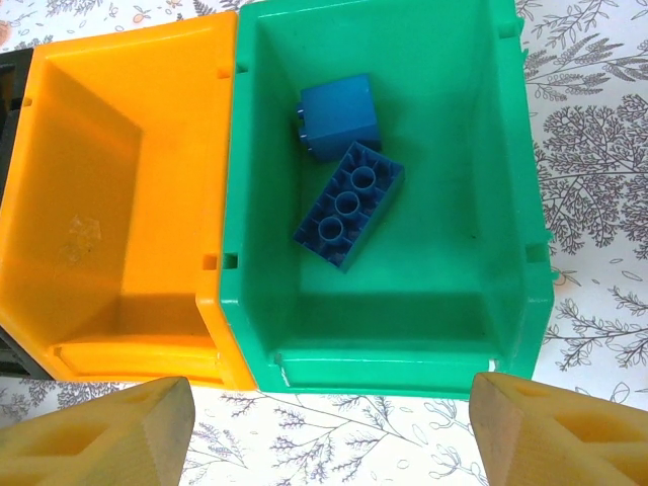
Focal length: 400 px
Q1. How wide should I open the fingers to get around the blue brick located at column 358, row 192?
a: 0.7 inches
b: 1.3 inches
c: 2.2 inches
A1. b

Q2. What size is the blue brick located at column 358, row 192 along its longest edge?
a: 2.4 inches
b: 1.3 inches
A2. a

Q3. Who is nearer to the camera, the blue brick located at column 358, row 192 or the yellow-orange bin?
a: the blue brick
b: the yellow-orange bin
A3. a

